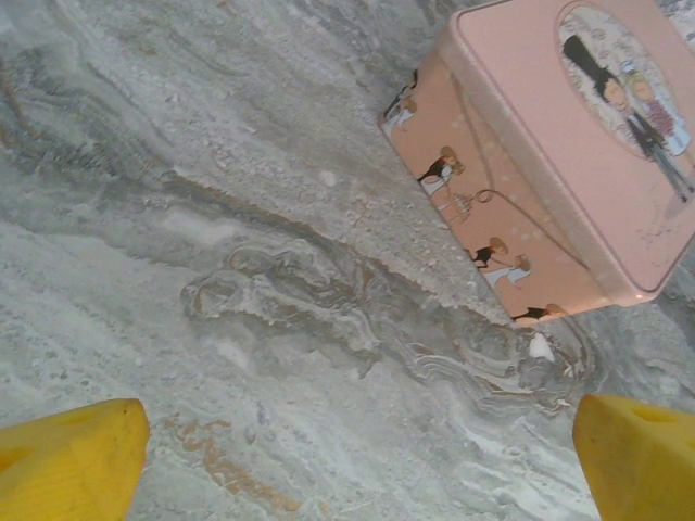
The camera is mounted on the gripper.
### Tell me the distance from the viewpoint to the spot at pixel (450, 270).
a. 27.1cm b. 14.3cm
a

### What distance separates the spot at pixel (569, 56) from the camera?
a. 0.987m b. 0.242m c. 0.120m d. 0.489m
b

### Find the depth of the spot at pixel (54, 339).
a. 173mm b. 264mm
a

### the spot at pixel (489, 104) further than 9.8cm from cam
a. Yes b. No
a

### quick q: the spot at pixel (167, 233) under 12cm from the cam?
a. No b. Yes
a

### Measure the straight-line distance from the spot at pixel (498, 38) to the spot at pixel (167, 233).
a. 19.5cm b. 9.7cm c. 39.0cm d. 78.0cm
a

